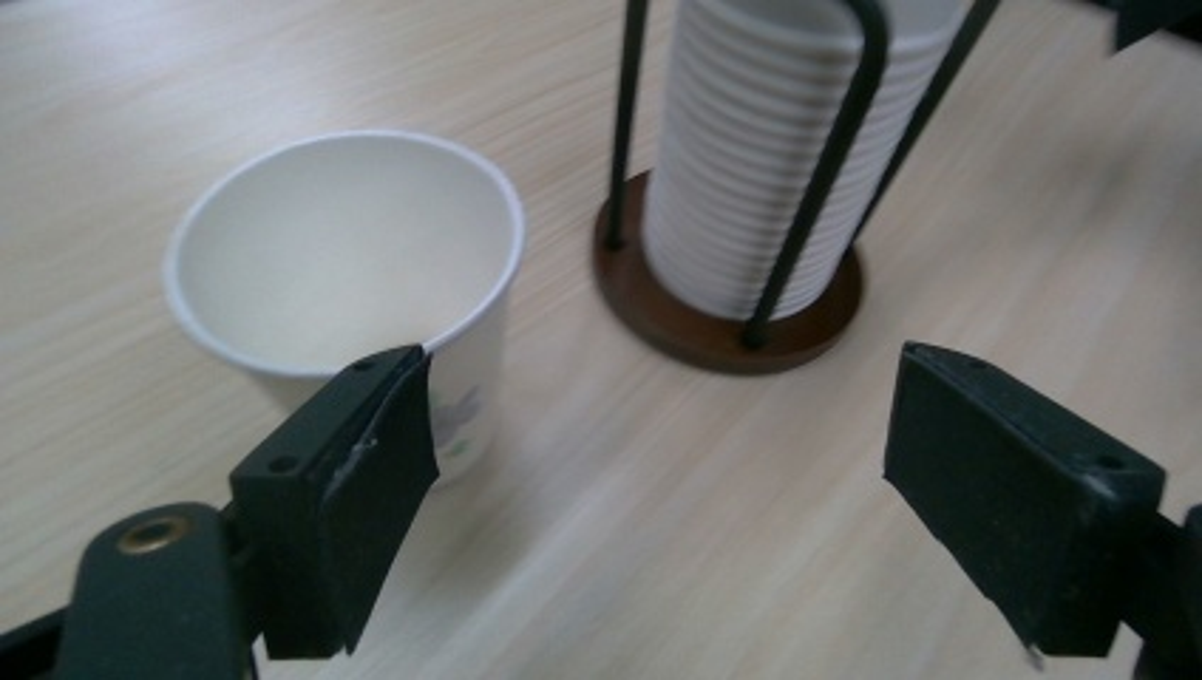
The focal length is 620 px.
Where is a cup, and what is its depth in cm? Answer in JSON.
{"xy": [344, 250], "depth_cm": 17.0}
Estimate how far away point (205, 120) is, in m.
0.273
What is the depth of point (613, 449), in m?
0.197
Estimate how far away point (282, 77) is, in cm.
29.7
